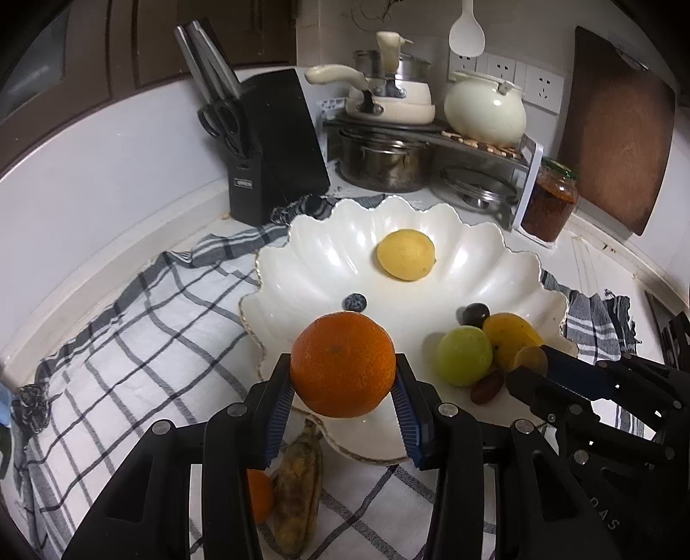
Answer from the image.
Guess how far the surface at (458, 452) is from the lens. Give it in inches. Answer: 2 in
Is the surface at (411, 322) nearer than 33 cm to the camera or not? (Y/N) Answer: Y
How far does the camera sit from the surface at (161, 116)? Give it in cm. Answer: 24 cm
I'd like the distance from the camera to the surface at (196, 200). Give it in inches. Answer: 14 in
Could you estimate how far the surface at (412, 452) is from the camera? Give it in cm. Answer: 7 cm
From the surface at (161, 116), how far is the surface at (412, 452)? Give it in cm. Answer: 44 cm
